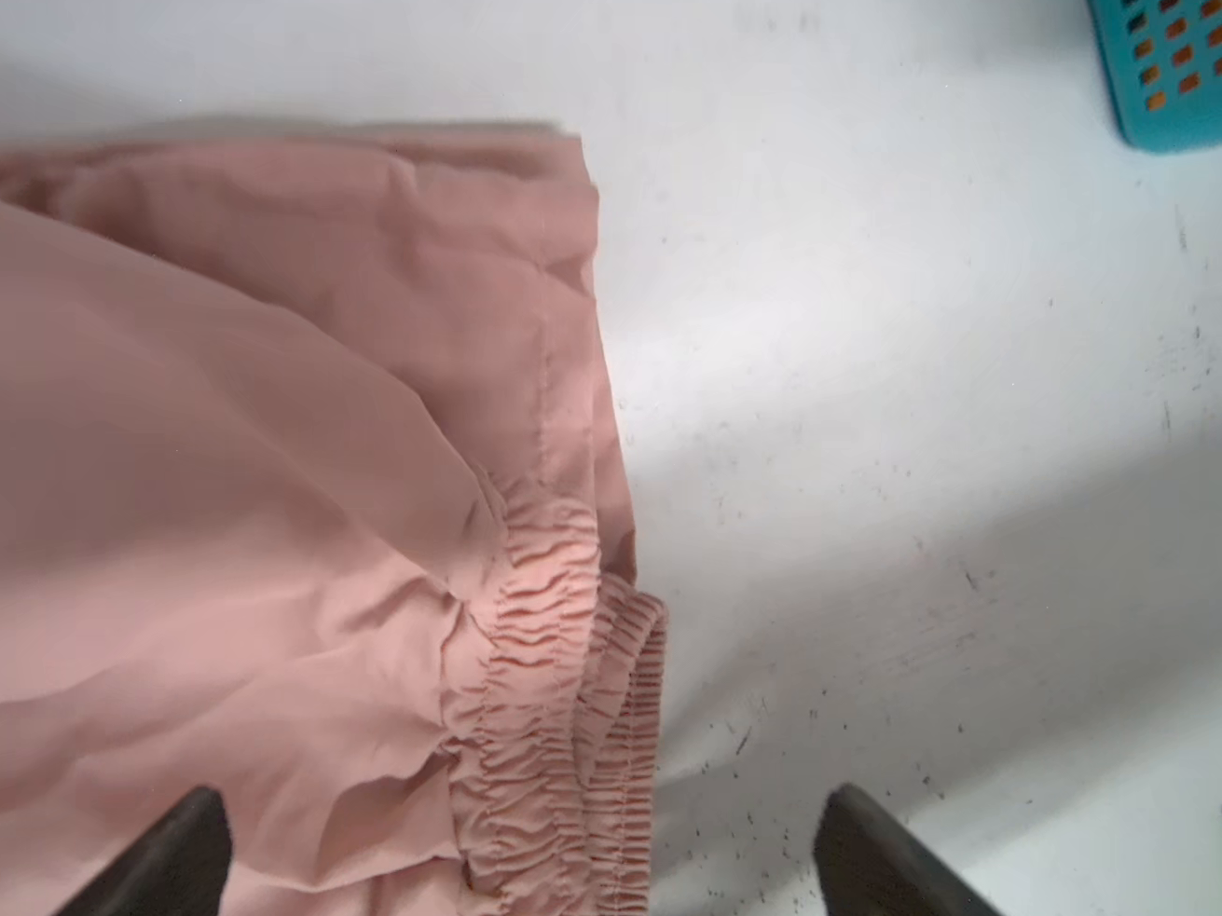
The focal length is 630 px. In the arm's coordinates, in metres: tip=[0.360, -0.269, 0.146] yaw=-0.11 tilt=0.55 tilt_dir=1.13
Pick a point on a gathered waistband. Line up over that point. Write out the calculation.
Gathered waistband: at (538, 687)
Going straight down, the gripper lands at: (449, 656)
Gap right in the image: about 0.026 m
Gap up in the image: about -0.009 m
Image right, in the arm's axes = (cos(yaw), sin(yaw)) = (cos(-0.11), sin(-0.11)) = (0.994, -0.110)
Image up, in the arm's axes = (-sin(yaw), cos(yaw)) = (0.110, 0.994)
Move = gap right * image right + gap up * image up = 0.026 * (0.994, -0.110) + (-0.009) * (0.110, 0.994) = (0.025, -0.012) m
Goal = tip + move = (0.360, -0.269) + (0.025, -0.012) = (0.385, -0.281) m
Length of the move = sqrt(0.025^2 + (-0.012)^2) = 0.028 m
Lined up to begin with (within 0.02 m)? 0.028 >= 0.02, so no
